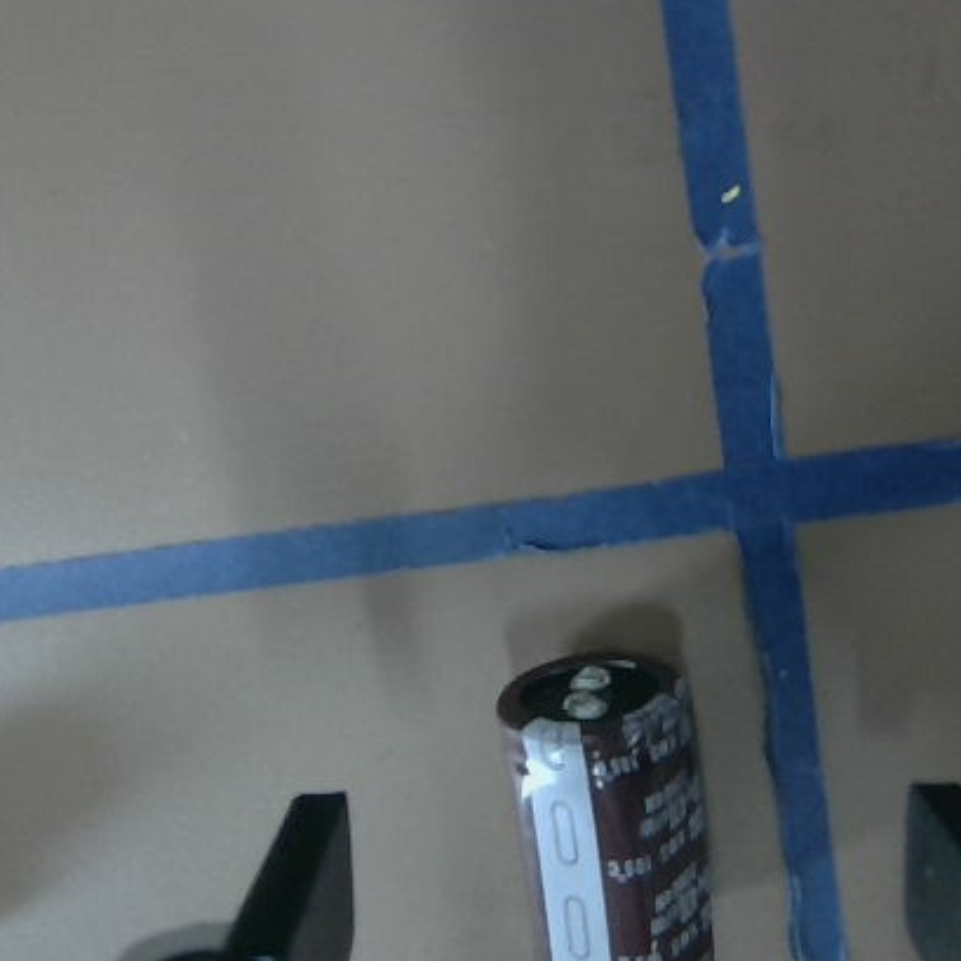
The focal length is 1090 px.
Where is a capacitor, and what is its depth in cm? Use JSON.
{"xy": [602, 748], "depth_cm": 15.9}
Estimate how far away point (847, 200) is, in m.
0.167
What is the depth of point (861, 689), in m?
0.183
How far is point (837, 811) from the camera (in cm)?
18.8
